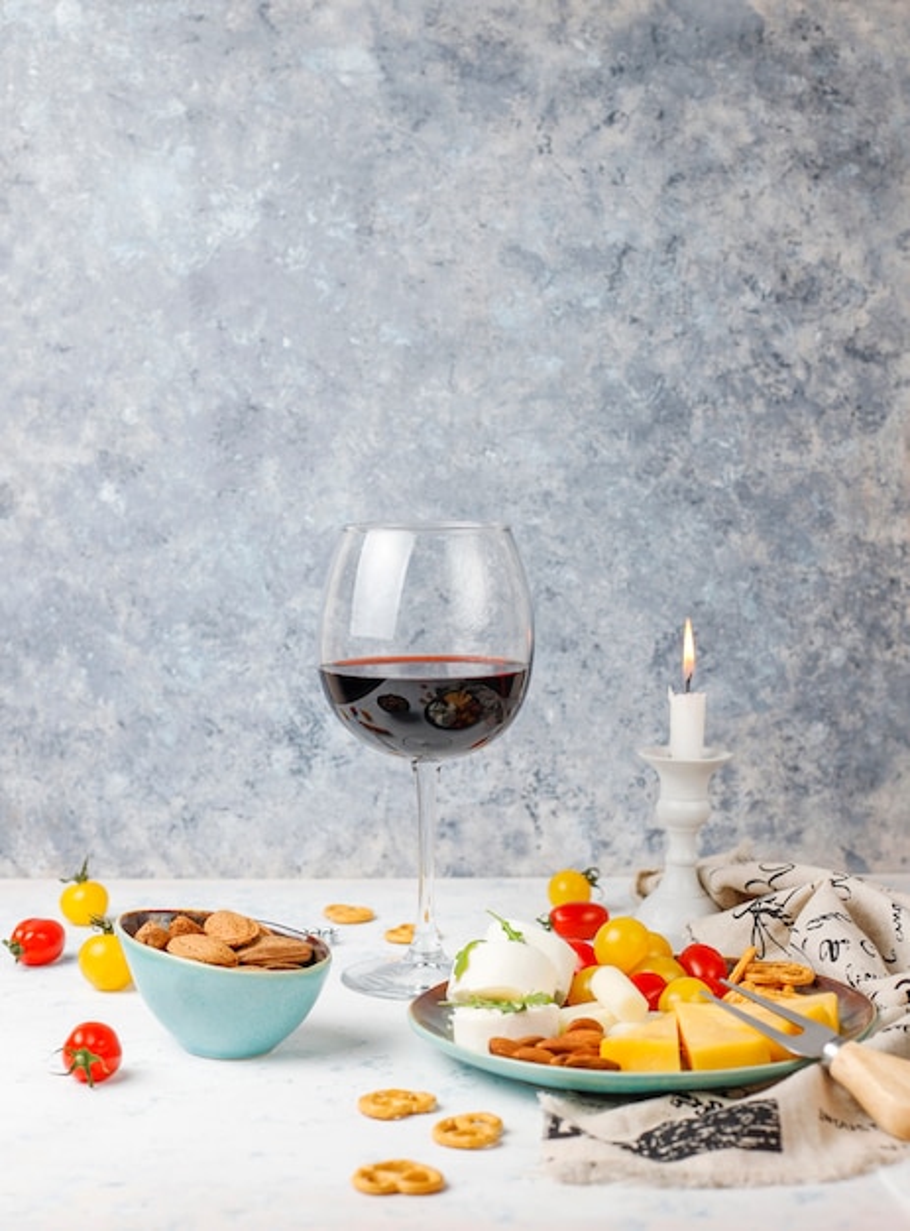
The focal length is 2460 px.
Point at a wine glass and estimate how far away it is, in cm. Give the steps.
Location: (425, 675)
Edges: (405, 997), (433, 526)
Size in pixels = √((433 - 405)² + (997 - 526)²) = 472 px
Physical size ≈ 22.1 cm
Distance = focal length · physical size / size in pixels = 2460 · 22.1 / 472 = 115.2 cm
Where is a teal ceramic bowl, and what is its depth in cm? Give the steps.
Location: (221, 994)
Edges: (130, 970), (307, 1013)
Size in pixels = √((307 - 130)² + (1013 - 970)²) = 182 px
Physical size ≈ 7.8 cm
Distance = focal length · physical size / size in pixels = 2460 · 7.8 / 182 = 105.4 cm
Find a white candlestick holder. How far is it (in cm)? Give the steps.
Location: (681, 842)
Edges: (675, 950), (686, 762)
Size in pixels = √((686 - 675)² + (950 - 762)²) = 188 px
Physical size ≈ 9.8 cm
Distance = focal length · physical size / size in pixels = 2460 · 9.8 / 188 = 128.2 cm
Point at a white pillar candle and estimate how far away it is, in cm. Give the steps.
Location: (686, 708)
Edges: (686, 760), (688, 620)
Size in pixels = √((688 - 686)² + (760 - 620)²) = 140 px
Physical size ≈ 7.1 cm
Distance = focal length · physical size / size in pixels = 2460 · 7.1 / 140 = 124.8 cm
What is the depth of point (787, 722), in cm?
143.5
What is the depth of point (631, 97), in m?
1.401
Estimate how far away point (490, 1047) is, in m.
1.024
